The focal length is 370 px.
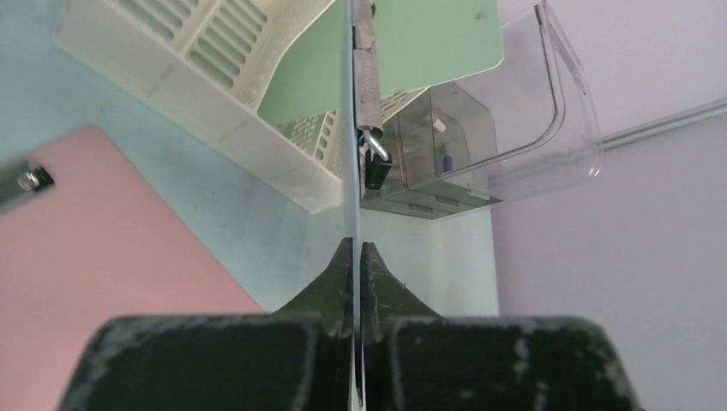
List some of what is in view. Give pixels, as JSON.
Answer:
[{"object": "blue clipboard", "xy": [351, 128]}]

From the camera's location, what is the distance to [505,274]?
96.8cm

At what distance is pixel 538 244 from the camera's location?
3.085 feet

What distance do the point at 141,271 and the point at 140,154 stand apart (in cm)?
11.6

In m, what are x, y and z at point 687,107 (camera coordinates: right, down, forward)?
(0.691, -0.213, 0.783)

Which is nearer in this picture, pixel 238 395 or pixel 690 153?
pixel 238 395

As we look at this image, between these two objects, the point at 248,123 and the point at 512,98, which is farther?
the point at 512,98

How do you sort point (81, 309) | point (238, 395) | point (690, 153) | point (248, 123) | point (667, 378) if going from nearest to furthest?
point (238, 395)
point (81, 309)
point (248, 123)
point (667, 378)
point (690, 153)

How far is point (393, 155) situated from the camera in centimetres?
53.1

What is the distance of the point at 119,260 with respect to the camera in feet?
1.066

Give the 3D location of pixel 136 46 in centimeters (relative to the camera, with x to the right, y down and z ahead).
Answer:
(-19.7, -13.8, 31.5)

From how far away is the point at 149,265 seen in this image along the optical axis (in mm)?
342

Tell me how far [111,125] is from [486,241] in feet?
2.705

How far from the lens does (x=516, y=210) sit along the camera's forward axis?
1.016 meters

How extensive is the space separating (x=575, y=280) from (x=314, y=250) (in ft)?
2.194

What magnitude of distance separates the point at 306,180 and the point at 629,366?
749mm

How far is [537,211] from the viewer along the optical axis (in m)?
0.975

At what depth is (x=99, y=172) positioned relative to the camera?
1.081 feet
